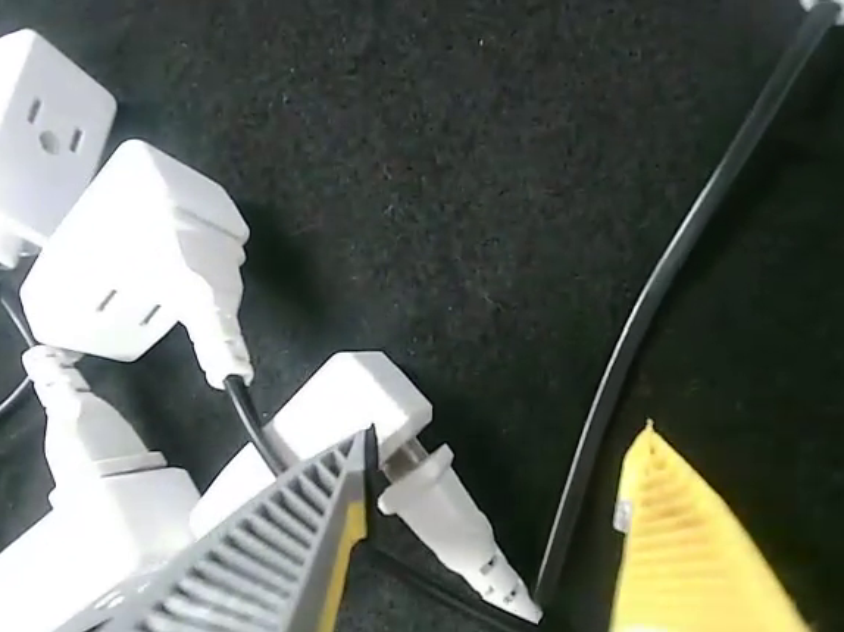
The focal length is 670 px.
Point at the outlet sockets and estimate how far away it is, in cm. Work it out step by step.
Location: (127, 263)
Opposite edges: (130, 361), (180, 161)
Size in pixels = sqrt((180 - 130)**2 + (361 - 161)**2) = 206 px
Real size ~ 4.9 cm
Depth = focal length * real size / size in pixels = 670 * 4.9 / 206 = 15.9 cm
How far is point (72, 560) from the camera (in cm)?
13.5
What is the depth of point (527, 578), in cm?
14.1
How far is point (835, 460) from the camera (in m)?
0.13
